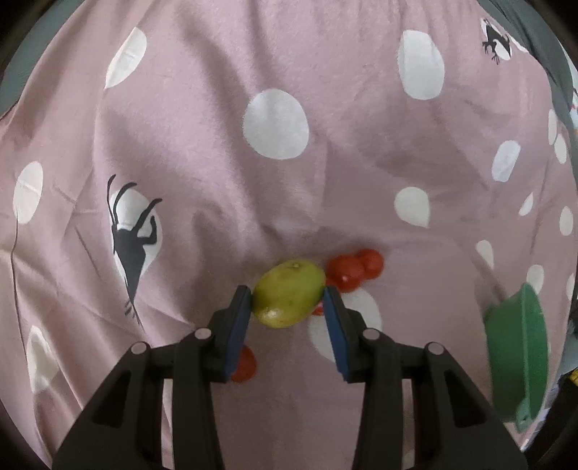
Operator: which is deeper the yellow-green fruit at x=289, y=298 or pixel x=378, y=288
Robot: pixel x=378, y=288
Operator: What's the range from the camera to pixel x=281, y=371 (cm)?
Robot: approx. 13.9 centimetres
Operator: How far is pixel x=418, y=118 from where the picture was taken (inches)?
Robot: approx. 7.1 inches
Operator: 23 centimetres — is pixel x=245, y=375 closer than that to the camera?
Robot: yes
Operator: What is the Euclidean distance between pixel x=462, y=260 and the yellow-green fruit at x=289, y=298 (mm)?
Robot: approx. 232 millimetres
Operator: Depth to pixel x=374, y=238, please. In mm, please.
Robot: approx. 197 millimetres
